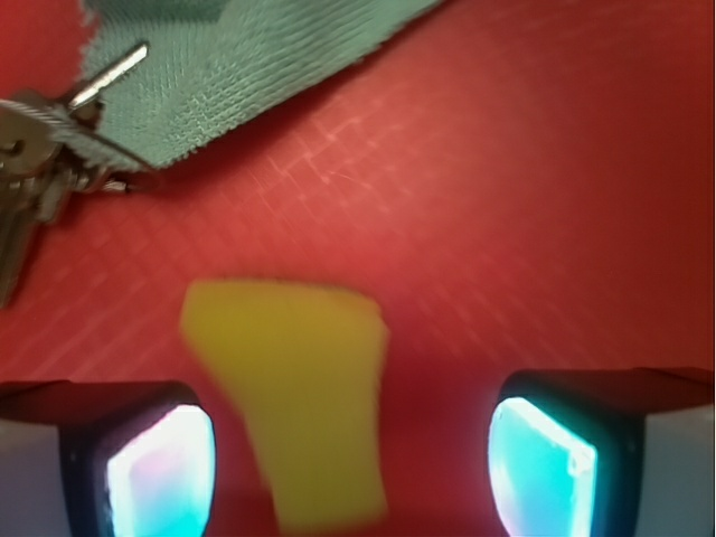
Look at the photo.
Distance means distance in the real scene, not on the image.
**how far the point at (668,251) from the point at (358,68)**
11.2 centimetres

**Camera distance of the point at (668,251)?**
10.9 centimetres

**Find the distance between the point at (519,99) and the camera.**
10.6 centimetres

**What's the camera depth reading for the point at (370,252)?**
10.9 centimetres

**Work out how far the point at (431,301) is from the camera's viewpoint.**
11.0 centimetres

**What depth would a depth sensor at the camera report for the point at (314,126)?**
10.6 centimetres

